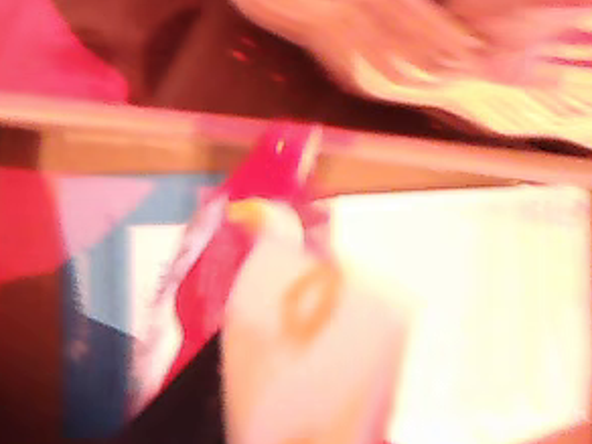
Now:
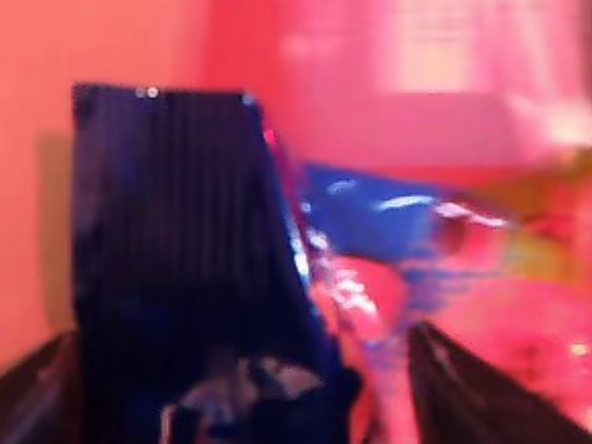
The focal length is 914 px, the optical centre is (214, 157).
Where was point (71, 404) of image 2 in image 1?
on the gripper
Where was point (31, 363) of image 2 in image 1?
on the gripper
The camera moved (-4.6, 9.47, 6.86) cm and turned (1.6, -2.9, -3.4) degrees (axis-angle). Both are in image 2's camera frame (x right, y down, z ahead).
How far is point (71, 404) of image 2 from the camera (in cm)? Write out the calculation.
Same point in image 1: it moves with the camera, so can't triangulate
Depth: about 12.0 cm
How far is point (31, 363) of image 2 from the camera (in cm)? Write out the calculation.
Same point in image 1: it moves with the camera, so can't triangulate
Depth: about 11.9 cm
